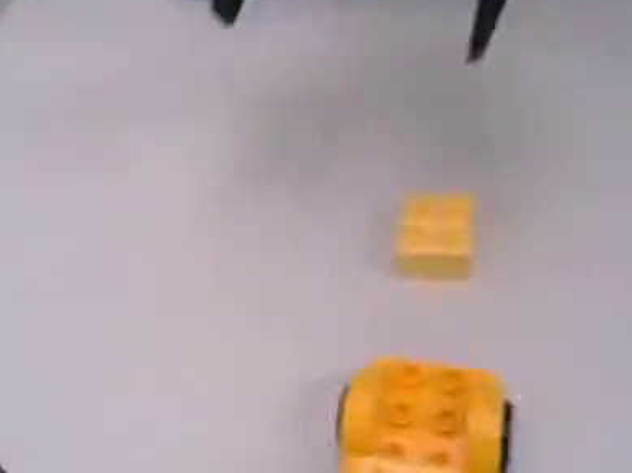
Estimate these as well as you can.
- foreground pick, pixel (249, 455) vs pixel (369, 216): pixel (249, 455)
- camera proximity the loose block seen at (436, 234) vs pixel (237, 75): the loose block seen at (436, 234)
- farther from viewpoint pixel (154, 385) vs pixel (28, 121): pixel (28, 121)
